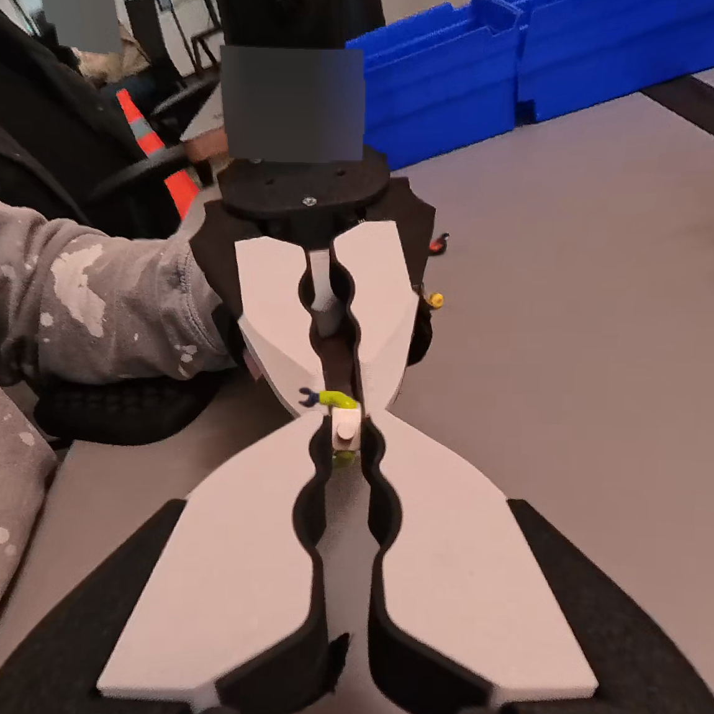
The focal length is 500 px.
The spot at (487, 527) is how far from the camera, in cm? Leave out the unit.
8.5
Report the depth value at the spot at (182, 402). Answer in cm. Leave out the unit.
36.2
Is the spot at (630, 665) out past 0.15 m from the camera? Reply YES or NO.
NO
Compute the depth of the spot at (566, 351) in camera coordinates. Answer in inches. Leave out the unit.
12.3
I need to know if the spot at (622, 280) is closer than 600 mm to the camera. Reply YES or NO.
YES
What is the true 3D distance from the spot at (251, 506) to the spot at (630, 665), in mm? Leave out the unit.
64
